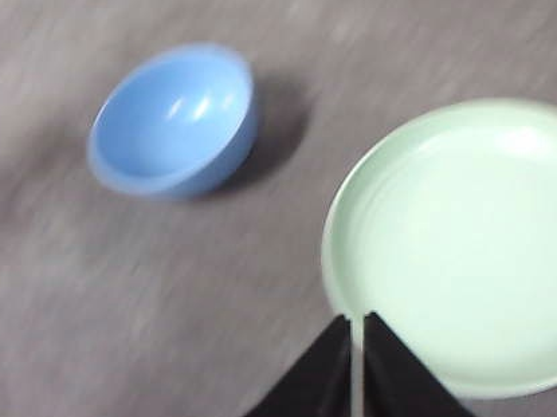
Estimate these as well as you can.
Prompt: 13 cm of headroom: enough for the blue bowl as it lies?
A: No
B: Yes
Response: B

